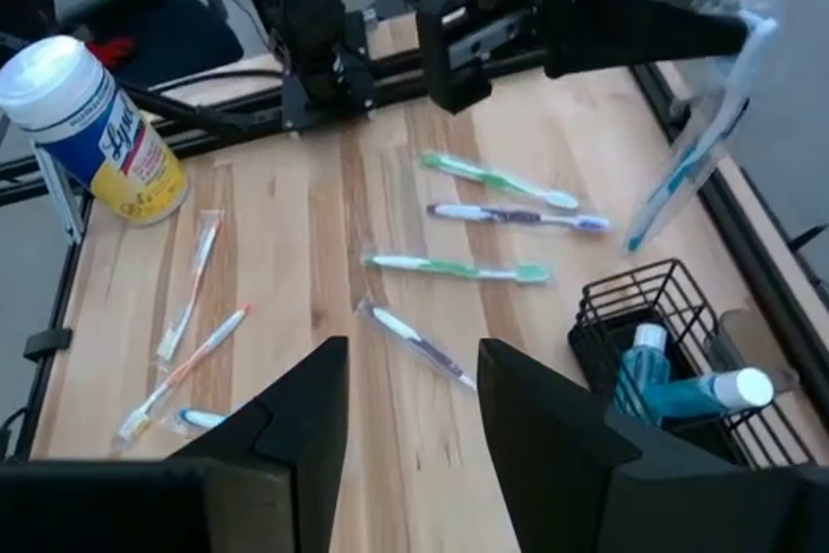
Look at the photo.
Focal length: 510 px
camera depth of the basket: 432 mm
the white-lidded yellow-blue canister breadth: 104 mm
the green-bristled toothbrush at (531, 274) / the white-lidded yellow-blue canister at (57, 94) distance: 504 mm
